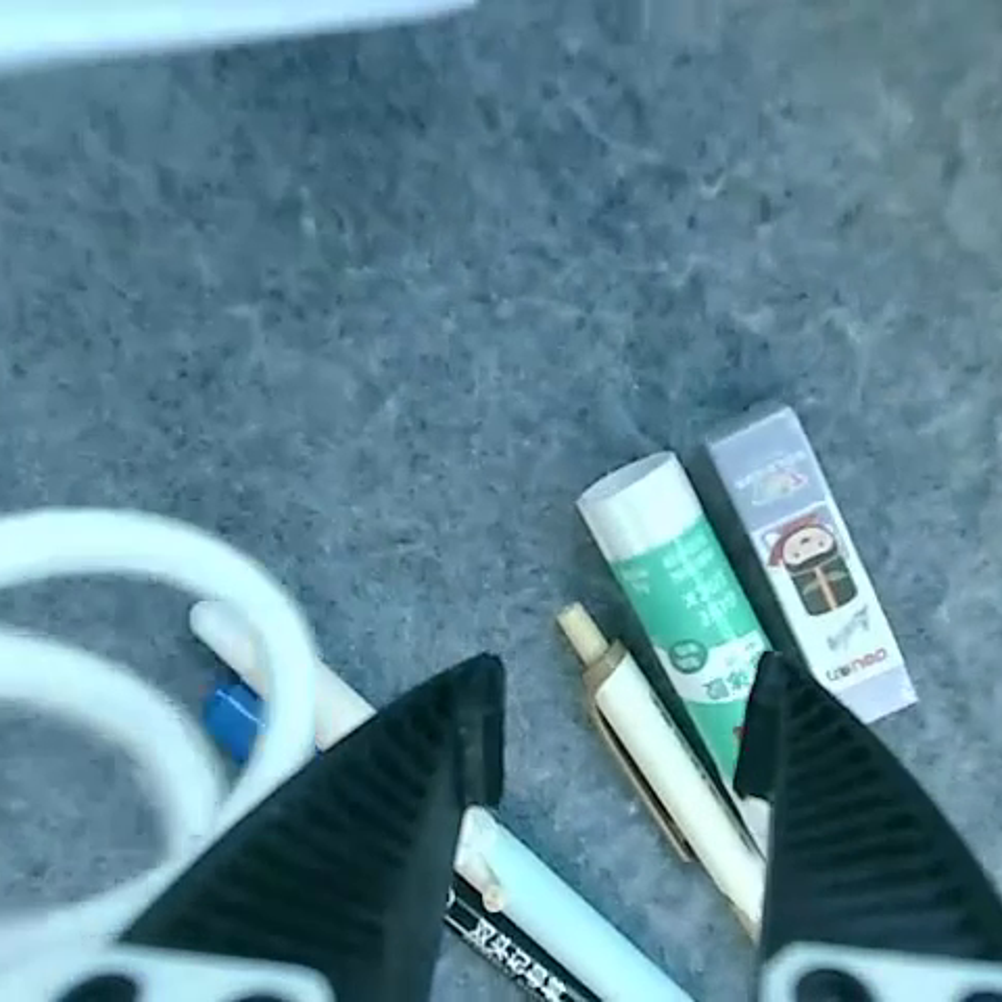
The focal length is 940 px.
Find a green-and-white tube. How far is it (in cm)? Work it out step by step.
Position in the image: (643, 516)
Edge pixels: (650, 640), (742, 591)
Apparent size = sqrt((742 - 650)**2 + (640 - 591)**2) = 104 px
Actual size ~ 1.9 cm
Depth = focal length * actual size / apparent size = 940 * 1.9 / 104 = 17.2 cm
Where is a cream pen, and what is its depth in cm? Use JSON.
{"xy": [681, 798], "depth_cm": 18.0}
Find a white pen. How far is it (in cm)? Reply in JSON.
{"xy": [510, 875], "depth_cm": 18.4}
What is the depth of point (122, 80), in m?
0.166
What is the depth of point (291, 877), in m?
0.086
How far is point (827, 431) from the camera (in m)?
0.176
